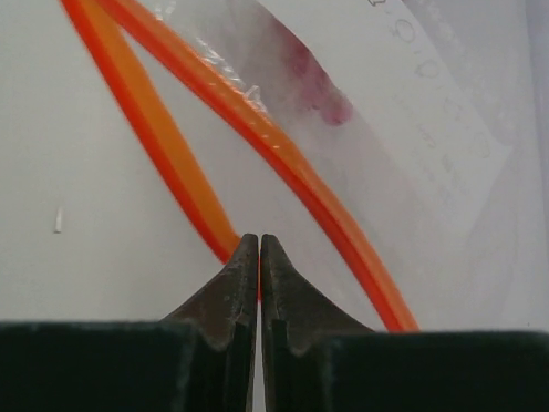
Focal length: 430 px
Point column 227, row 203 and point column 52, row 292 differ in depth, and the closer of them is point column 52, row 292.
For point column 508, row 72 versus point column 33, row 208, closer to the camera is point column 33, row 208.
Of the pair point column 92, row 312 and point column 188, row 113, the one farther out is point column 188, row 113.
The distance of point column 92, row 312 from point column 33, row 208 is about 4.9 centimetres.
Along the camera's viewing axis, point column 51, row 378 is 3.1 centimetres out.
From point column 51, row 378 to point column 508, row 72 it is 53.6 centimetres.
